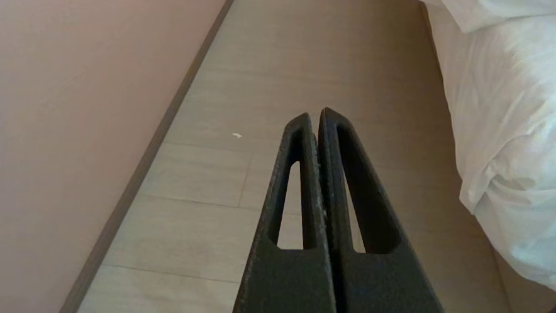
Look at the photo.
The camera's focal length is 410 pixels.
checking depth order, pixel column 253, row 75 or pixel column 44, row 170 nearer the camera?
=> It's pixel column 44, row 170.
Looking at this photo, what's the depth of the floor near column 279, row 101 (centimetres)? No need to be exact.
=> Around 126 cm.
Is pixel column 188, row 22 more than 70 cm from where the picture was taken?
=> yes
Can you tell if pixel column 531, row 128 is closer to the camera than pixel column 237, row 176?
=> yes
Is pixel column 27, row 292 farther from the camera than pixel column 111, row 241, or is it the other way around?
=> pixel column 111, row 241
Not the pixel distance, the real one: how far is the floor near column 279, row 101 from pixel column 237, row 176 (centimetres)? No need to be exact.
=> Best guess: 32 cm.
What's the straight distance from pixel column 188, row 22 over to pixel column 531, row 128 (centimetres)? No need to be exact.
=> Best guess: 101 cm.
